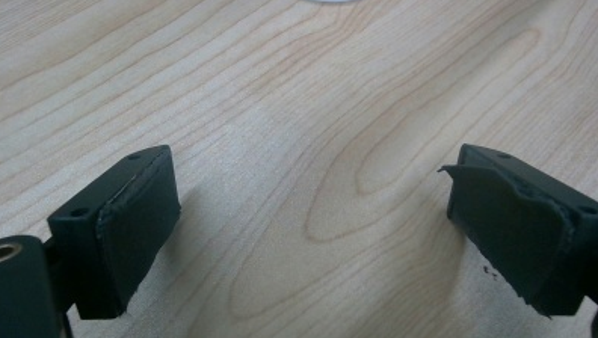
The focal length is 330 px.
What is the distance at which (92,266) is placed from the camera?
2.36 inches

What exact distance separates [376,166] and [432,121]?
2.8 cm

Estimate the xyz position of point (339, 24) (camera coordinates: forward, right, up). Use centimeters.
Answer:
(13.3, 1.6, 5.8)

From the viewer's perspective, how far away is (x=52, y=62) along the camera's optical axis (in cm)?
12.3

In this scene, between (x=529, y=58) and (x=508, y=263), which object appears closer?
(x=508, y=263)

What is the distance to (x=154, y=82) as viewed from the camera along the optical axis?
120 mm

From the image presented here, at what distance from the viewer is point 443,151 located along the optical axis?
0.366ft

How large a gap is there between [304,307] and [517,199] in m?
0.059

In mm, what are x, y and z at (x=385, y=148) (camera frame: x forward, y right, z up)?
(111, 29, 7)

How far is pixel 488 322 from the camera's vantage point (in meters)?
0.090

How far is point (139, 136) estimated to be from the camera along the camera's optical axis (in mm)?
111

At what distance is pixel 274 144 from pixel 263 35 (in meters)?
0.049

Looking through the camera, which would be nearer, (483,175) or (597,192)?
(483,175)

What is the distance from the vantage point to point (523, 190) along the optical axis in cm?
6.9

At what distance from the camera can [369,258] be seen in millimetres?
96

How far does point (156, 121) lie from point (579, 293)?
0.400ft

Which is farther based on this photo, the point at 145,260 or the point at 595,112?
the point at 595,112
